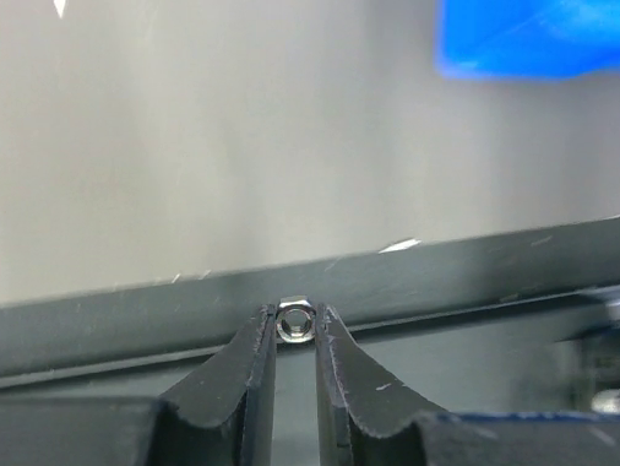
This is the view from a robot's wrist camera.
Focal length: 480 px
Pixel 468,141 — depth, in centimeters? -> 21.2 centimeters
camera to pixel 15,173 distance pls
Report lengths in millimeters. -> 191 millimeters
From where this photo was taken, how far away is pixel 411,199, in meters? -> 0.211 meters
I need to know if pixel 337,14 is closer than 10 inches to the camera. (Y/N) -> Y
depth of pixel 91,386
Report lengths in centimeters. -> 20.7 centimeters
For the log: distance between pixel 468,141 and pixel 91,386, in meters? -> 0.199 meters
